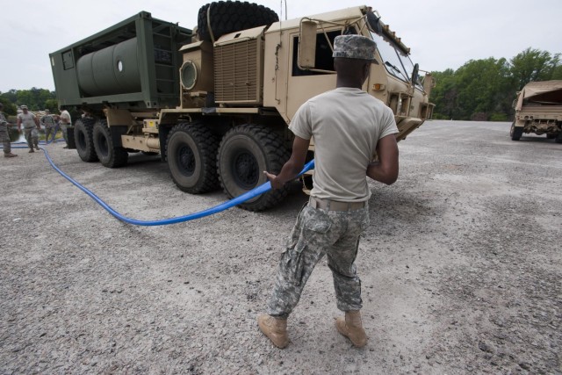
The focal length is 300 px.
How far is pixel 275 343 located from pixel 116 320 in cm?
127

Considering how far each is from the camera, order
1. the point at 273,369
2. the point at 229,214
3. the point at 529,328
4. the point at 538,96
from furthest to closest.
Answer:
1. the point at 538,96
2. the point at 229,214
3. the point at 529,328
4. the point at 273,369

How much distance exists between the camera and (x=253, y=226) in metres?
4.14

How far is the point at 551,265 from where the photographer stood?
318 centimetres

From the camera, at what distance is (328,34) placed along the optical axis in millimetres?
3676

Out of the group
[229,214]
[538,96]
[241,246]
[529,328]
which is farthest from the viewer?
[538,96]

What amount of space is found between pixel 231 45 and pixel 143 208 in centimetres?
294

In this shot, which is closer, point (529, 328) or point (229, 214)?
point (529, 328)

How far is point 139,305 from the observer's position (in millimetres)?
2482

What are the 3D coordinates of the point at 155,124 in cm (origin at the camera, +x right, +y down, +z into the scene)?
(-265, -134, 627)

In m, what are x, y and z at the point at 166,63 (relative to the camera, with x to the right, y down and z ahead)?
(-2.38, -2.57, 6.13)

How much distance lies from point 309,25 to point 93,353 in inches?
135

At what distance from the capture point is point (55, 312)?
2.38m

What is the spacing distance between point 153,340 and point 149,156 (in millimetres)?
8831

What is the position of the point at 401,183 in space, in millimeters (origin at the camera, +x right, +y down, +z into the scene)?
(2655, -97, 6500)

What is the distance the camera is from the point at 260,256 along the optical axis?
3.29 m

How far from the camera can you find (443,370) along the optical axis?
1.92m

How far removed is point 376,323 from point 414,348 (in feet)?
1.02

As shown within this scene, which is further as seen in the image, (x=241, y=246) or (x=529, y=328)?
(x=241, y=246)

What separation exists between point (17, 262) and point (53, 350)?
169cm

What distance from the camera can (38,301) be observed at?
2508 millimetres

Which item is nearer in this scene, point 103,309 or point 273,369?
point 273,369

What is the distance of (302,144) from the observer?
5.95ft
